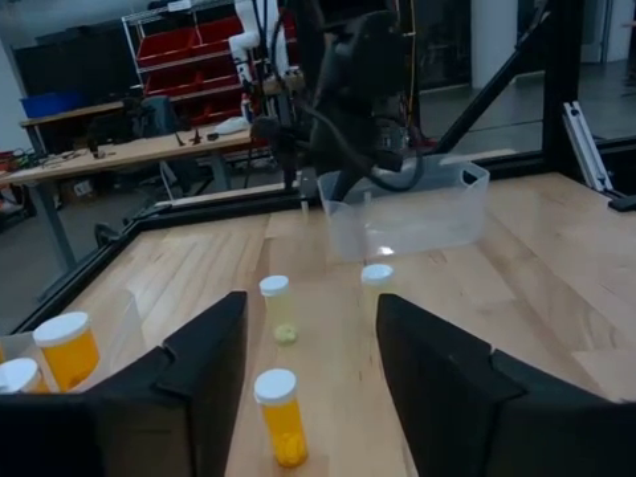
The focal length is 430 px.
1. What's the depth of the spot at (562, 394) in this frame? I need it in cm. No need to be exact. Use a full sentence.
The z-distance from the camera to the spot at (562, 394) is 6 centimetres.
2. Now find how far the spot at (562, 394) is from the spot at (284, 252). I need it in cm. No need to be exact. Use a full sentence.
distance from the spot at (284, 252) to the spot at (562, 394) is roughly 54 centimetres
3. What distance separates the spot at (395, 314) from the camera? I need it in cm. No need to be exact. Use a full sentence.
Looking through the camera, the spot at (395, 314) is about 10 centimetres away.
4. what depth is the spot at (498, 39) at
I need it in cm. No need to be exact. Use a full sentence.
The photo places the spot at (498, 39) at a depth of 485 centimetres.
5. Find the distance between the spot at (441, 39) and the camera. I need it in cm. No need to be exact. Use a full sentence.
The camera's distance to the spot at (441, 39) comes out to 490 centimetres.
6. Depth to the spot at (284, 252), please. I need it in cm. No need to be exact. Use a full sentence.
The distance between the lens and the spot at (284, 252) is 59 centimetres.
